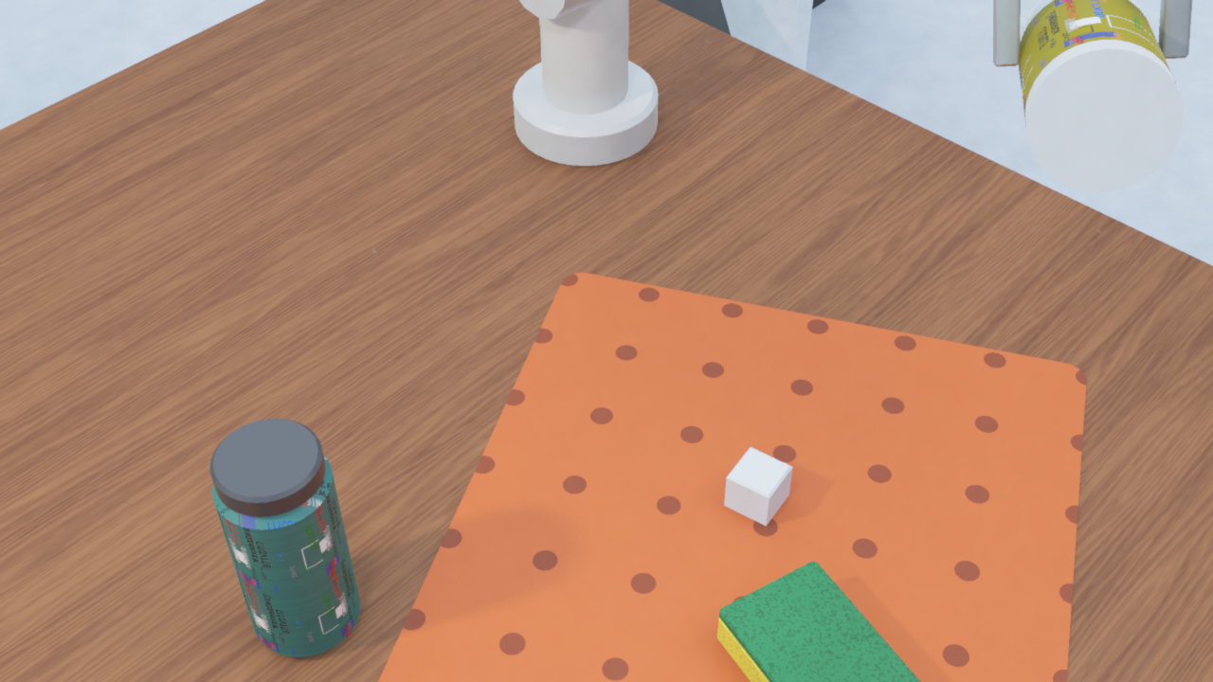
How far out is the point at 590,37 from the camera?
104.7 cm

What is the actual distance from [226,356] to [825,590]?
0.433 m

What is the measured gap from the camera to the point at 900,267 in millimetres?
1020

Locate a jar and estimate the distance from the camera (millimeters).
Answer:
(285, 536), 712 millimeters

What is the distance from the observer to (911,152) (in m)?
1.116

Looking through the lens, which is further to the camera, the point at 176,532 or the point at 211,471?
the point at 176,532

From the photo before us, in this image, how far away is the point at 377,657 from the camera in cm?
79.1

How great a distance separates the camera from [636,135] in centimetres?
110.0

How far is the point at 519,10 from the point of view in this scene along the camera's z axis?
126.6 centimetres

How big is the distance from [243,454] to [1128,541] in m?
0.512

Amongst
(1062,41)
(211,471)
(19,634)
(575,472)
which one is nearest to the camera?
(1062,41)

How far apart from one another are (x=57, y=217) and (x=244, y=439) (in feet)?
1.430

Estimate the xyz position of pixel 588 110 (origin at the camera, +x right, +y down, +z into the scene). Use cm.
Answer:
(-1.3, -17.7, 109.3)

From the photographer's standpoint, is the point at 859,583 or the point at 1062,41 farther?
the point at 859,583

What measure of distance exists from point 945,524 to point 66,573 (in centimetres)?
51.8

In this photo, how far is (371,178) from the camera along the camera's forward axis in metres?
1.096

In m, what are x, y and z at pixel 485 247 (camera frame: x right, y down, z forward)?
(-0.088, -0.068, 1.038)

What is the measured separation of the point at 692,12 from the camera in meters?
2.108
